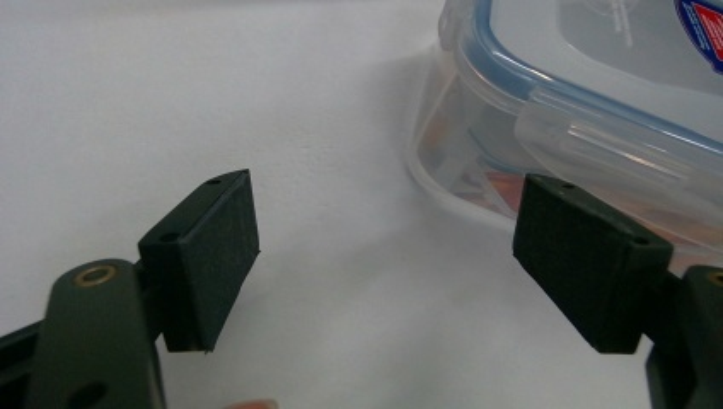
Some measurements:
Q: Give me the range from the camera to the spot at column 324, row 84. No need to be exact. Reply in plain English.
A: Somewhere near 169 mm.
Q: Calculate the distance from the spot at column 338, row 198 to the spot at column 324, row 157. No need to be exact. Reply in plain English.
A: Roughly 19 mm in a straight line.
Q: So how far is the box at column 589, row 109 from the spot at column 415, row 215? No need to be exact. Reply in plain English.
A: The distance is about 69 mm.
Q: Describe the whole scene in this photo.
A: Two dark gripper fingers reach in from the left and right over a plain white surface. A clear plastic tub with a clip-on lid sits at the upper right, partly behind the right finger. A small bit of something pinkish-orange peeks in at the bottom edge.
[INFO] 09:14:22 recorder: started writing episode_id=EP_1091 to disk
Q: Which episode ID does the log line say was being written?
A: The episode ID is EP_1091.
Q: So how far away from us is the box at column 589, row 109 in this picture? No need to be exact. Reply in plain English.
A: It's roughly 109 mm from the lens.
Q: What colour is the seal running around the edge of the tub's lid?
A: The seal is blue.
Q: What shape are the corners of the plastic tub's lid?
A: Rounded
